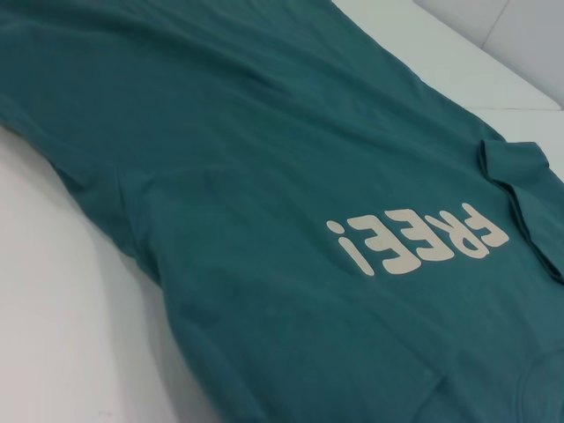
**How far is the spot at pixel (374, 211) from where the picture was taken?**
roughly 39.6 cm

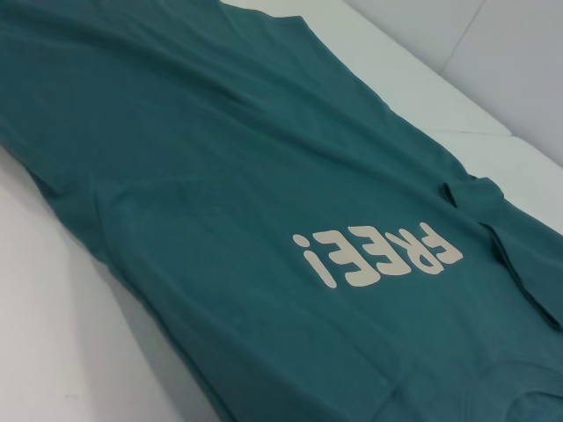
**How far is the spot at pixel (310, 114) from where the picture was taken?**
roughly 56.3 cm

